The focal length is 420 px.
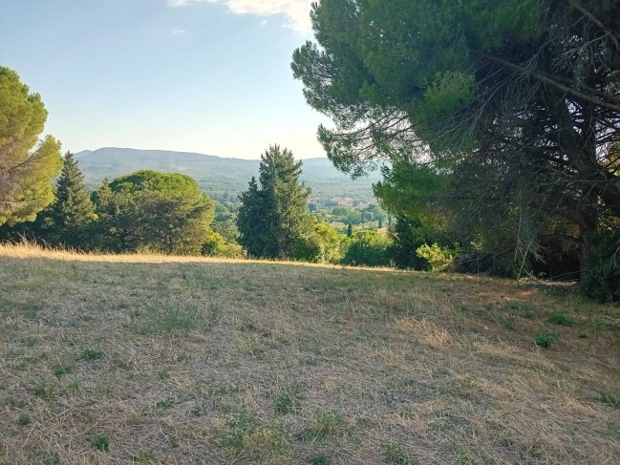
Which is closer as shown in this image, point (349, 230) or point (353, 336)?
point (353, 336)

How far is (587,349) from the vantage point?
197 inches

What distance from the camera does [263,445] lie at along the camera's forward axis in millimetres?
2635

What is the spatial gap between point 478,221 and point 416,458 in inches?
204

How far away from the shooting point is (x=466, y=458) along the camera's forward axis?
2.54m

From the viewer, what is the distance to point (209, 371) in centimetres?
385

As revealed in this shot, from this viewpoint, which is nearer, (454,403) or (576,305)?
(454,403)

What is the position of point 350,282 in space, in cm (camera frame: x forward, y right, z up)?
(915, 87, -107)

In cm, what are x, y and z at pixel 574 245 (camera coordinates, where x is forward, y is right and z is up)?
(984, 615, -31)

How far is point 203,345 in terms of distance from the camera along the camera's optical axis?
455 cm

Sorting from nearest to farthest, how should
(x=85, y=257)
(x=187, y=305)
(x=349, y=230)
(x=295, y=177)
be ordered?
(x=187, y=305) < (x=85, y=257) < (x=295, y=177) < (x=349, y=230)

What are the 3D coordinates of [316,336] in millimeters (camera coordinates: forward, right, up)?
(5039, 79, -1239)

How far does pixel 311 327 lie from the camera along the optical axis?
539 cm

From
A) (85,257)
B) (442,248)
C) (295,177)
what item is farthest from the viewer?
(295,177)

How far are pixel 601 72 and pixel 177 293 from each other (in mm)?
7134

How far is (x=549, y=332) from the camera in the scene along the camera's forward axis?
5626mm

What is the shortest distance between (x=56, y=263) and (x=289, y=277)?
505cm

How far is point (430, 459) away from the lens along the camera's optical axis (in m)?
2.55

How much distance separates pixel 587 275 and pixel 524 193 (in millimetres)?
2582

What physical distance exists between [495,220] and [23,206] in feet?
59.5

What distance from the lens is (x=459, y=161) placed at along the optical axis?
6.28 meters

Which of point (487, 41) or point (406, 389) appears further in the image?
point (487, 41)

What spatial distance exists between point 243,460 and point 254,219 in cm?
2802
